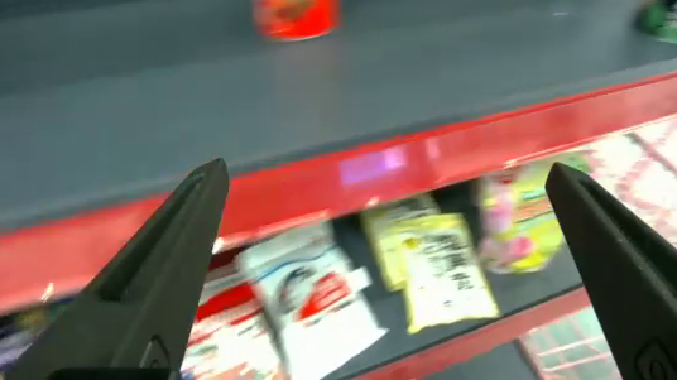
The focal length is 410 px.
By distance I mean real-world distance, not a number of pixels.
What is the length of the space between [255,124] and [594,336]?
3.582 feet

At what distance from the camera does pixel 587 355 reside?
979 millimetres

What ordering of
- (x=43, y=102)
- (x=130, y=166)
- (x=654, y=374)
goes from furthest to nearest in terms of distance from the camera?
(x=43, y=102) → (x=130, y=166) → (x=654, y=374)

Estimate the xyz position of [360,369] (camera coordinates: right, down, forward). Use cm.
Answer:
(3.1, 25.0, 57.1)

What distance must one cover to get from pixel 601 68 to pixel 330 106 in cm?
20.9

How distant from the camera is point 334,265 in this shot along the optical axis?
2.059 feet

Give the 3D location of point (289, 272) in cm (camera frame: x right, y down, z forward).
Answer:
(-7.1, 12.2, 61.8)

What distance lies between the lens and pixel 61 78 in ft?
1.118

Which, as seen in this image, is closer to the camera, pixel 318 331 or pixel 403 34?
pixel 403 34

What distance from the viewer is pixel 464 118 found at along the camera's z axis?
0.273m

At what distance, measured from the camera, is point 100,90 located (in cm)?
32.4

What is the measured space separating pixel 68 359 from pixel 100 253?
19.5 centimetres

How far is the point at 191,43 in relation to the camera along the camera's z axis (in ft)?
1.223

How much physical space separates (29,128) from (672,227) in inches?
29.23

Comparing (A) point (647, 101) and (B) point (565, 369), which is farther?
(B) point (565, 369)

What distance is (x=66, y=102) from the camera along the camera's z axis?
1.034ft

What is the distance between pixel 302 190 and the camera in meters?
0.256

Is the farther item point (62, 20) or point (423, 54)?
point (62, 20)

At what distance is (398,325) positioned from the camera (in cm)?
60.9

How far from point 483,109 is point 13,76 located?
37.1 cm

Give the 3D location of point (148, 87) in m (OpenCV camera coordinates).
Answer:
(-0.145, -0.078, 0.324)

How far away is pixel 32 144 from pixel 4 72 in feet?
0.411

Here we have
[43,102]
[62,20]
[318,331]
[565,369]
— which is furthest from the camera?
[565,369]
